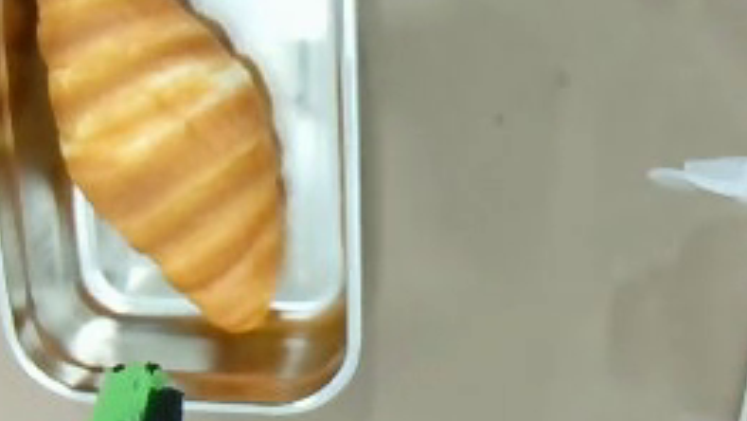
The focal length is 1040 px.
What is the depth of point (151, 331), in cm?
38.6
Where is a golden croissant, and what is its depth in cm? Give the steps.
Pixel: (163, 118)
Endpoints: (91, 200), (241, 61)
Size in pixels = √((241 − 91)² + (200 − 61)²) = 205 px
Real size ≈ 6.9 cm
Distance = focal length × real size / size in pixels = 1040 × 6.9 / 205 = 35.0 cm
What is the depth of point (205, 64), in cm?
33.8
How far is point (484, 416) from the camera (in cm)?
39.8
